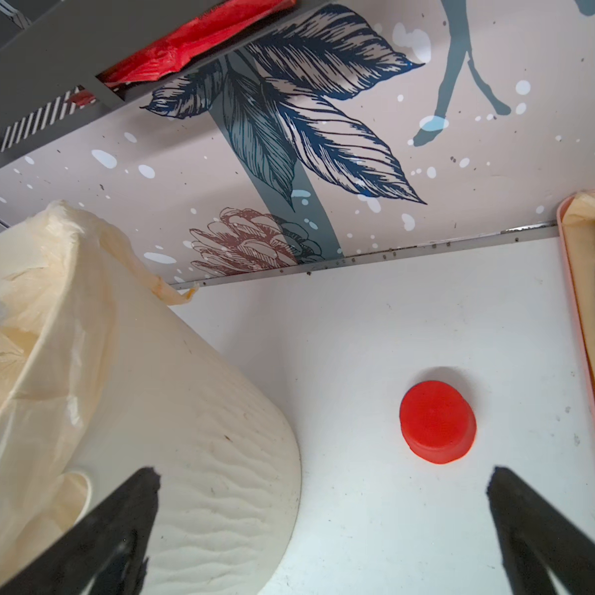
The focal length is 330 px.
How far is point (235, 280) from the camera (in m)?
0.63
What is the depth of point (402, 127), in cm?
38.6
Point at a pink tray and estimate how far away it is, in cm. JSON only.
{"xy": [584, 360], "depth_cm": 31.2}
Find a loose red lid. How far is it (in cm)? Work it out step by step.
Pixel: (437, 422)
Opposite edges: (403, 437), (470, 406)
Apparent size = sqrt((470 - 403)^2 + (437 - 406)^2) = 74 px
Real size: about 6.9 cm
Depth = focal length * real size / apparent size = 330 * 6.9 / 74 = 30.8 cm
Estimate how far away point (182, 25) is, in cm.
18.7
